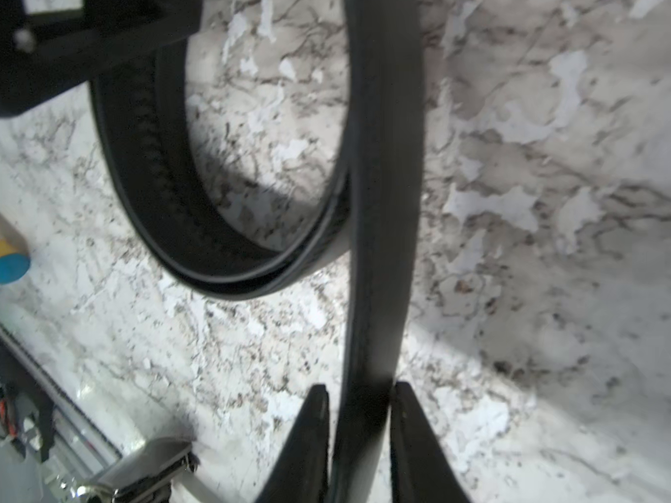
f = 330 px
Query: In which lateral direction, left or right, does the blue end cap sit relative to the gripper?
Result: Left
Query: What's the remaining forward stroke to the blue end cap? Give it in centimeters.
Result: About 14.8cm
